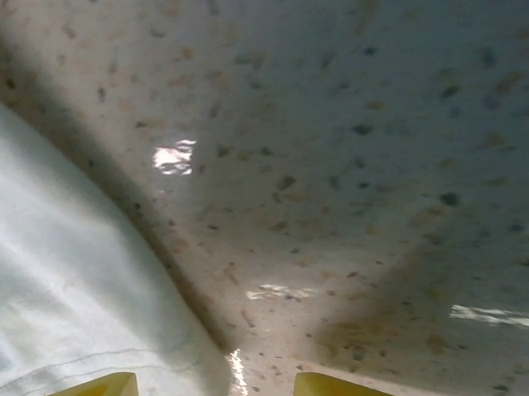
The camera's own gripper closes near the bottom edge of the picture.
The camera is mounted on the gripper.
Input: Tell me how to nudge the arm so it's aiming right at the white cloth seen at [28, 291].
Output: 51 mm to the left; 13 mm up
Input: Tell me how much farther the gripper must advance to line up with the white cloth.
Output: 22 mm
